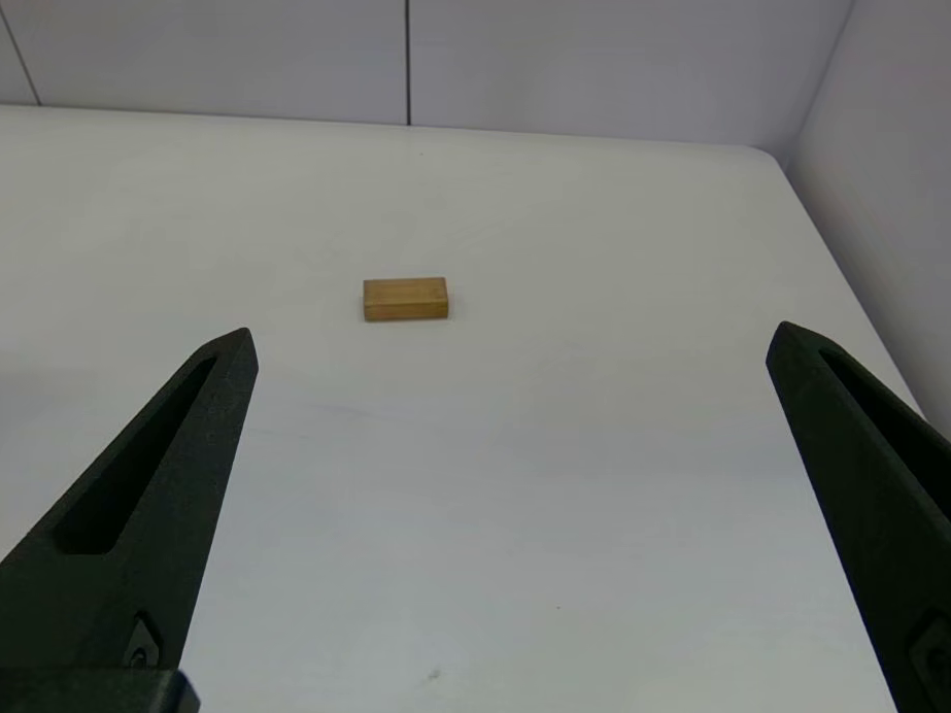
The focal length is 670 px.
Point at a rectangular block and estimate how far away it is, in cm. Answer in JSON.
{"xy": [405, 299], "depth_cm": 45.0}
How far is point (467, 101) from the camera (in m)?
0.646
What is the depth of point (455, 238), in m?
0.528
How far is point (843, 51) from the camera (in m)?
0.575
